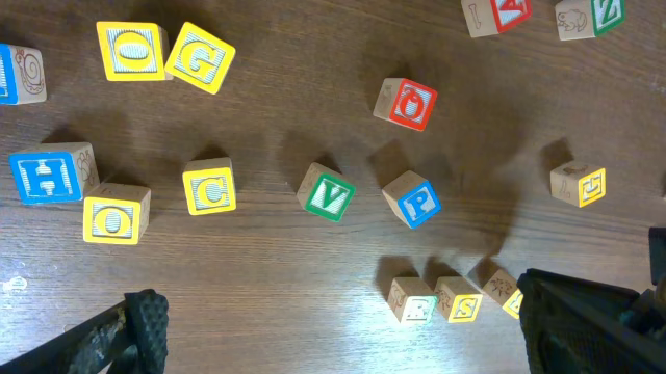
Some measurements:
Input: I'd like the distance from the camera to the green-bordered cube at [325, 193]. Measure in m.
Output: approximately 0.241 m
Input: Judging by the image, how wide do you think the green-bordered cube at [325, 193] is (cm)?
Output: approximately 3.9 cm
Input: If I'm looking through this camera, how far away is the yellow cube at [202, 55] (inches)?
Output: approximately 7.7 in
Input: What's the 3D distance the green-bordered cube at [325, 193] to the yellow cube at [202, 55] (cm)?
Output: approximately 11.7 cm
